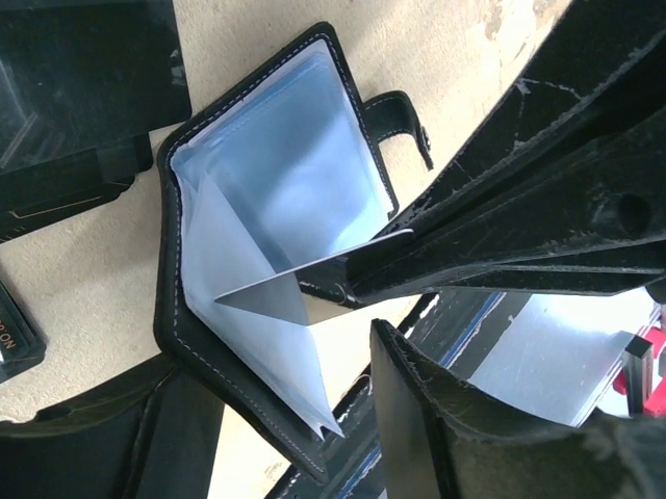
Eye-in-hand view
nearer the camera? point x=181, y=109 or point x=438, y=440 point x=438, y=440
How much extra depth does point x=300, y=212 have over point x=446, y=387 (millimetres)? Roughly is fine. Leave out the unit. 102
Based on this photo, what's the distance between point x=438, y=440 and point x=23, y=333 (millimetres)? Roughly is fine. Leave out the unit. 139
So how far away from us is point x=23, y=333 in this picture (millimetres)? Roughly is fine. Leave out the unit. 140
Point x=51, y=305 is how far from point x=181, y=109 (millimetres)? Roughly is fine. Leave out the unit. 79
